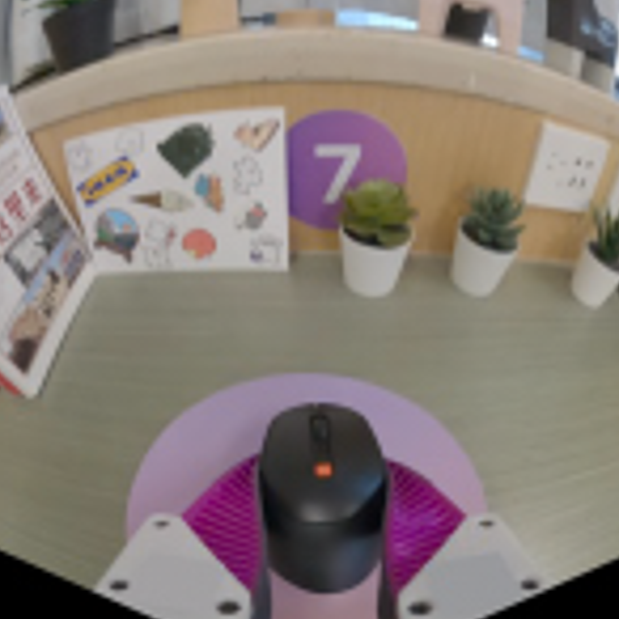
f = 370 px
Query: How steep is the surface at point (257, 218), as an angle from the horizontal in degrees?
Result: ~80 deg
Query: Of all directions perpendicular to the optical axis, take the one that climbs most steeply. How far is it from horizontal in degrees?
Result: ~42 deg
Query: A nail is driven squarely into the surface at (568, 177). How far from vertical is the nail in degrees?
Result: ~89 deg
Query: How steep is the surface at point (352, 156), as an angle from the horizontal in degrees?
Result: ~87 deg
